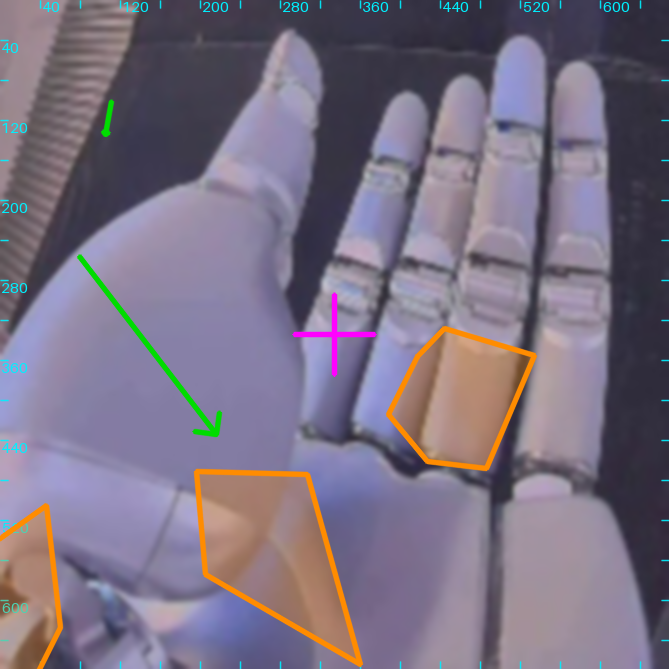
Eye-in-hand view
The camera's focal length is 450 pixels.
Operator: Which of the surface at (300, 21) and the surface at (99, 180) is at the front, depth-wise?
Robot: the surface at (300, 21)
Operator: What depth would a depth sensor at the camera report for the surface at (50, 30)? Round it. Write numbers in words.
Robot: one hundred twenty-four centimetres
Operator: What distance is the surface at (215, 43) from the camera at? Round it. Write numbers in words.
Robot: eighty-eight centimetres
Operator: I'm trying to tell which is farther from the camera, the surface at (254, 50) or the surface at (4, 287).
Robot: the surface at (4, 287)
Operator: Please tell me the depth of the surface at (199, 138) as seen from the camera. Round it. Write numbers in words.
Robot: eighty-seven centimetres
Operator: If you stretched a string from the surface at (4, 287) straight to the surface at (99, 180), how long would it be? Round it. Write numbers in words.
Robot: fifty-nine centimetres
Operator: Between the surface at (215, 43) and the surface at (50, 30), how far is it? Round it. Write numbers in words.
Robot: ninety-six centimetres
